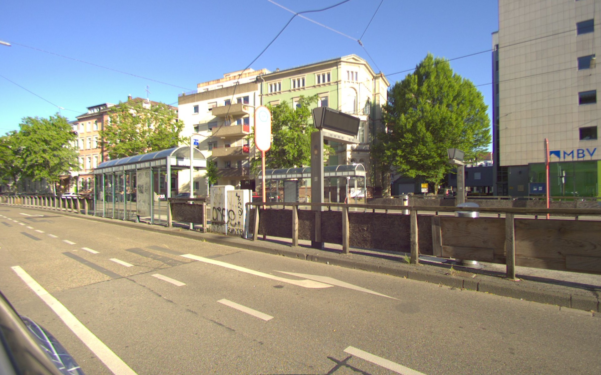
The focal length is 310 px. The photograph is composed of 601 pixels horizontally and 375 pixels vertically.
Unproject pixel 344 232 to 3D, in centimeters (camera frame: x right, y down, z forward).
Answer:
(101, 93, 645)

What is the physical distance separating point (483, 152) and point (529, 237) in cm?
3301

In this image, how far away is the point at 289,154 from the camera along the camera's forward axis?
32.2 m

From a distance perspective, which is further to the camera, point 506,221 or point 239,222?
point 239,222

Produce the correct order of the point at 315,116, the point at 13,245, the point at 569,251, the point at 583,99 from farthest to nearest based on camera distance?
1. the point at 583,99
2. the point at 13,245
3. the point at 315,116
4. the point at 569,251

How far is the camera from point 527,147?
3217cm

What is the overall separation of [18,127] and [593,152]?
79520mm

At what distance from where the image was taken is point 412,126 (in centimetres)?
2996

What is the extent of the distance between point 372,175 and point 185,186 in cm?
2741

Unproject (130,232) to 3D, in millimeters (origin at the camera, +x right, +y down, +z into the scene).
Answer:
(-6033, 1630, 11369)

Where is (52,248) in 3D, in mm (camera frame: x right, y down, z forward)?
(-6421, 1599, 8238)

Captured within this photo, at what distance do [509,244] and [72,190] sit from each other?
7418 centimetres

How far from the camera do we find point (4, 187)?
249 feet

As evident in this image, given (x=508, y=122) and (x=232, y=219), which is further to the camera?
(x=508, y=122)

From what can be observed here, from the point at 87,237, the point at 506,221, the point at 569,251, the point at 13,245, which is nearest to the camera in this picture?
the point at 569,251

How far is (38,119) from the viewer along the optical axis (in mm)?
54188

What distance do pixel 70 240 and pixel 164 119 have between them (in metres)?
37.4

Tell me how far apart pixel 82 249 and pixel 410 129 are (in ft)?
90.5

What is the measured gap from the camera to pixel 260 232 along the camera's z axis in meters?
8.31

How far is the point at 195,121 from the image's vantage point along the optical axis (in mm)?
46113

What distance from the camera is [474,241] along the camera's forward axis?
492 cm

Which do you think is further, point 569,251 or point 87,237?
point 87,237

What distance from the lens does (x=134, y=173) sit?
51.8ft
